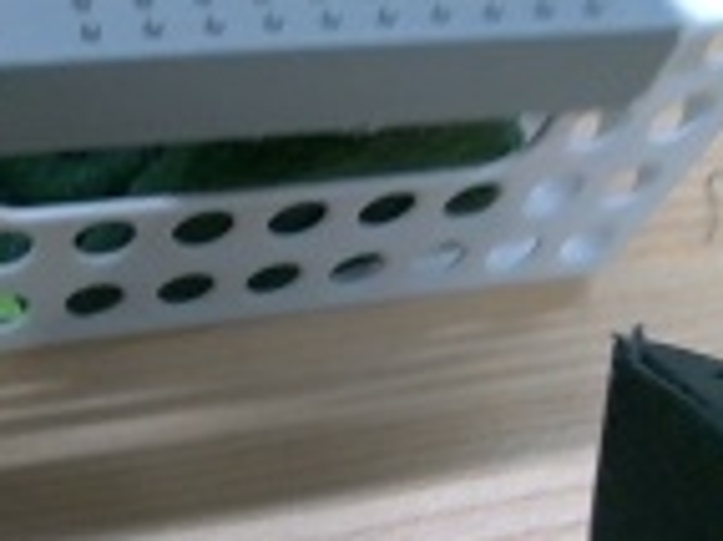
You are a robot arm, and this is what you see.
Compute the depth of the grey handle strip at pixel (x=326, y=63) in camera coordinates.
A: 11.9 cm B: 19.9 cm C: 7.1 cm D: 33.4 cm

A

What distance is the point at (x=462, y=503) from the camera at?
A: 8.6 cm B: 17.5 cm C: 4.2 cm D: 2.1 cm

B

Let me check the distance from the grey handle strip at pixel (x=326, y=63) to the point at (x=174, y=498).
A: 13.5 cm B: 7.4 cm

B

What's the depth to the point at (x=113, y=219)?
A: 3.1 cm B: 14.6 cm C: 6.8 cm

B

